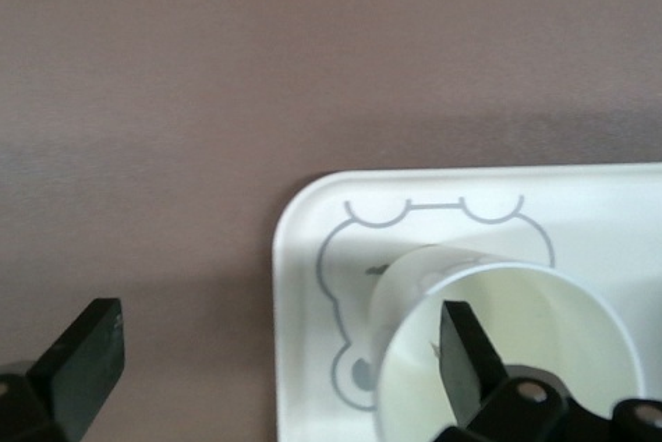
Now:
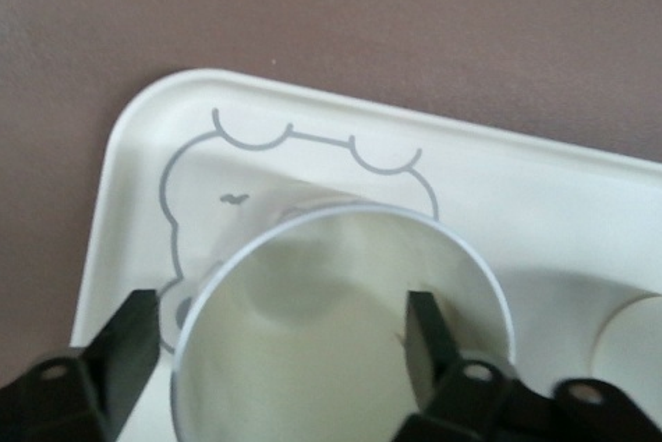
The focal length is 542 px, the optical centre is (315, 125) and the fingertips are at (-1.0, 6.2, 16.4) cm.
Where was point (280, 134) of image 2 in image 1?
[403, 209]
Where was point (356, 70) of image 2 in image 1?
[451, 142]
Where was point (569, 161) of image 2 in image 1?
[660, 175]
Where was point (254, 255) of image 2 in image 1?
[416, 318]
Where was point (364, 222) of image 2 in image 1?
[490, 276]
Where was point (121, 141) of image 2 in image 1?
[283, 246]
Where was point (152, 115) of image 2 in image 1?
[300, 217]
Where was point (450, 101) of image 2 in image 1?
[538, 148]
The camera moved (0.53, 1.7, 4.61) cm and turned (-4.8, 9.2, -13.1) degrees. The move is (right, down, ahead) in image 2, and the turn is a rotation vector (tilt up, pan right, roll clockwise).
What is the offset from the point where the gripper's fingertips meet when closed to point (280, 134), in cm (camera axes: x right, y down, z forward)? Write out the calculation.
Same point in image 1: (403, 209)
Lens distortion: small
Without the rotation = (403, 209) rotated by (4.8, -9.2, 13.1) degrees = (300, 170)
Parallax in y = 170 - 134 = 36 px
Pixels from centre = 170 - 125 = 45 px
Depth = (focal length * move down - pixels from centre * move ahead) / parallax = (542 * 1.7 - 45 * 4.61) / 36 = (921.4 - 207.45) / 36 = 713.95 / 36 = 19.8 cm
Right of the camera = (x - centre x) * depth / focal length = (280 - 315) * 19.8 / 542 = -1.3 cm
Down from the camera = (y - centre y) * depth / focal length = (134 - 125) * 19.8 / 542 = 0.3 cm
From the fingertips = (right, down, depth) - fingertips = (-1.3, 0.3, 19.8) - (-1.0, 6.2, 16.4) = (-0.3, -5.9, 3.4) cm
Between the fingers? no
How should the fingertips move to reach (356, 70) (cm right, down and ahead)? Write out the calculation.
Same point in image 1: (451, 142)
Lens distortion: small
Without the rotation = (451, 142) rotated by (4.8, -9.2, 13.1) degrees = (360, 117)
Parallax in y = 117 - 70 = 47 px
Pixels from centre = 117 - 125 = -8 px
Depth = (focal length * move down - pixels from centre * move ahead) / parallax = (542 * 1.7 - (-8) * 4.61) / 47 = (921.4 - (-36.88)) / 47 = 958.28 / 47 = 20.4 cm
Right of the camera = (x - centre x) * depth / focal length = (356 - 315) * 20.4 / 542 = 1.5 cm
Down from the camera = (y - centre y) * depth / focal length = (70 - 125) * 20.4 / 542 = -2.1 cm
From the fingertips = (right, down, depth) - fingertips = (1.5, -2.1, 20.4) - (-1.0, 6.2, 16.4) = (2.5, -8.3, 4.0) cm
Between the fingers? no
